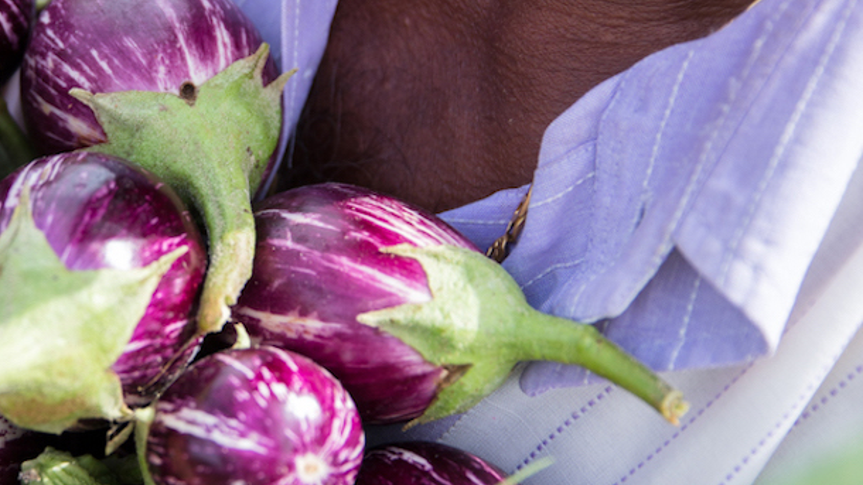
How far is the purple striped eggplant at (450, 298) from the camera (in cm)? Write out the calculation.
Edge pixels: (327, 182), (673, 420)
Physical span ≈ 8.9 cm
Span in pixels = √((673 − 327)² + (420 − 182)²) = 420 px
Focal length ≈ 3420 px
Depth = focal length × physical span ÷ span in pixels = 3420 × 8.9 ÷ 420 = 72.5 cm
